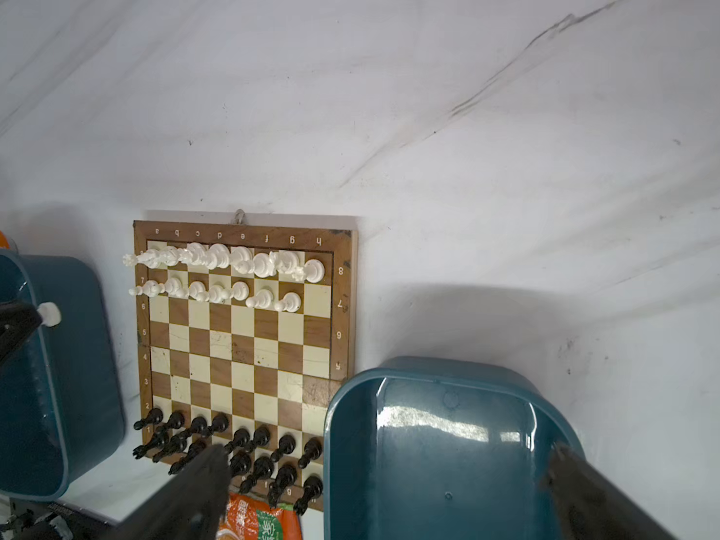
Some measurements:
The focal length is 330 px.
Find: distance between gripper tips and the dark teal tray at [444, 431]. -> 19.5 cm
Side of the white pawn at [288, 303] with respect to the end effector: left or right? -> left
How far does the hand have to reach forward to get level with the white pawn at [288, 303]? -> 17.7 cm
